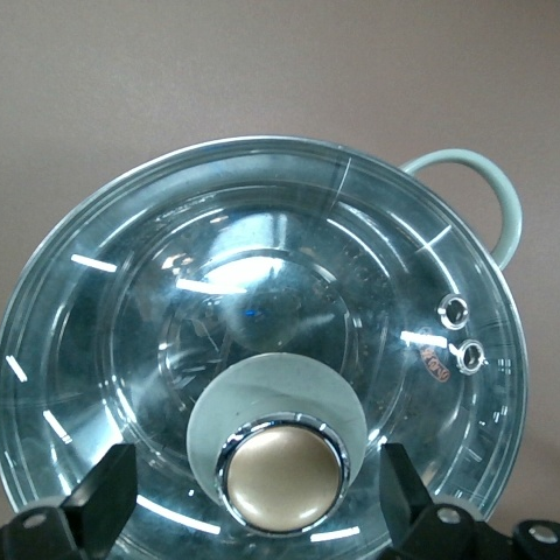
Prompt: Could you tell me the width of the tan knob in mm?
Response: about 36 millimeters

